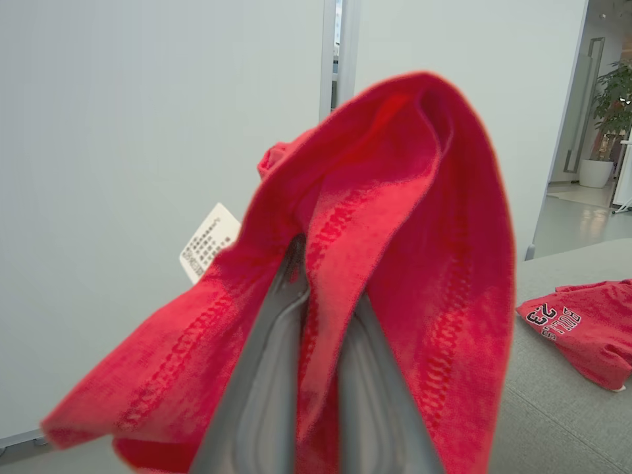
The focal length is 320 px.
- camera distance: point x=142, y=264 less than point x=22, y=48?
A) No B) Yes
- A
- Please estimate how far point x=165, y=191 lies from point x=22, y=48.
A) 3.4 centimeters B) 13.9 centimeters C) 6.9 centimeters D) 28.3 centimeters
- D
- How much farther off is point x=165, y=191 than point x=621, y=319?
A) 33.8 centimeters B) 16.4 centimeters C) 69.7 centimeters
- B
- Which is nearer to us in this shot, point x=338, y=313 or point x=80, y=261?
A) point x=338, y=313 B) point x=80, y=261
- A
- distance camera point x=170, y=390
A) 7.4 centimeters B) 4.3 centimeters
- A
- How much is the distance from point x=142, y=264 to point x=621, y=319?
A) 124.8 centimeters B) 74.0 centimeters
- B
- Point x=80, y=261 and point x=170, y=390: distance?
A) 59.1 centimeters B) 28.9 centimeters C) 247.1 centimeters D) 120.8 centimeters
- A
